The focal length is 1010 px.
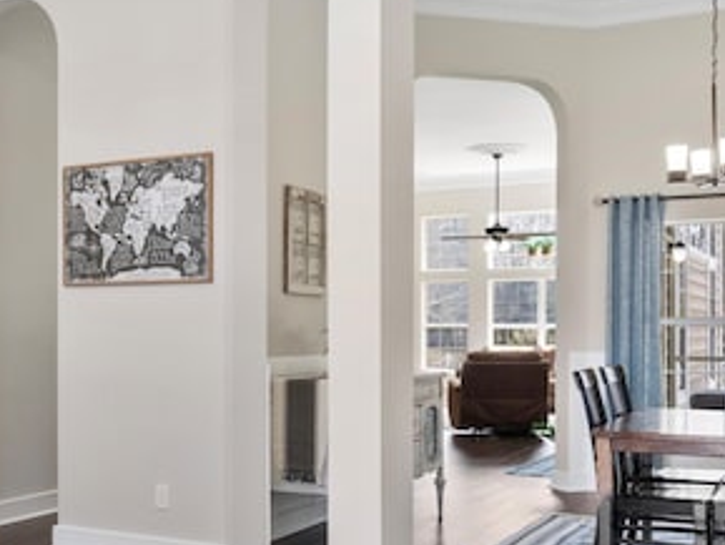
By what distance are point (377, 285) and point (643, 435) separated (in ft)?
5.76

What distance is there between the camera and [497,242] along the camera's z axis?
13.4 meters

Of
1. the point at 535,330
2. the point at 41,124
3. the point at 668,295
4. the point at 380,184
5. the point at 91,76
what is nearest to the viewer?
the point at 380,184

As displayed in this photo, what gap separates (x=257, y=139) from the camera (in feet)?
15.5

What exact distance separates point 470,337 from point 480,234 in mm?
1423

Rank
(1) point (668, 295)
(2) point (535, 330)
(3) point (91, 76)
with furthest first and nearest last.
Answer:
1. (2) point (535, 330)
2. (1) point (668, 295)
3. (3) point (91, 76)

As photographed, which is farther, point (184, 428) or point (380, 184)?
point (184, 428)

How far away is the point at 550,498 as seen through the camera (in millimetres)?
6892

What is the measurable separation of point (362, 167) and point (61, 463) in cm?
285

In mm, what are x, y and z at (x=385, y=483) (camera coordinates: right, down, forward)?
(64, 624, 2967)

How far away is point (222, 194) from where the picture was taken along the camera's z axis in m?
4.68

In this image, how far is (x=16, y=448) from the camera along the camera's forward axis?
5800mm

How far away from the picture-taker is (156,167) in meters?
4.85

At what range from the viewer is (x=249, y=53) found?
472cm

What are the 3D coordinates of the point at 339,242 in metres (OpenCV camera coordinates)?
(-0.07, -0.09, 3.04)

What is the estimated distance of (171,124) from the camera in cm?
484

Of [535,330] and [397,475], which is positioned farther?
[535,330]

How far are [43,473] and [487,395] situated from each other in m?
5.85

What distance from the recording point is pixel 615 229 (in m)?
7.15

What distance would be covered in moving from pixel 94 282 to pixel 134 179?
0.56m

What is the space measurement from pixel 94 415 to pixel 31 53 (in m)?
2.40

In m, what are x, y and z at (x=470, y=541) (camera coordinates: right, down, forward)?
(0.58, 1.47, 5.53)

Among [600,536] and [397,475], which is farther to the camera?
[600,536]
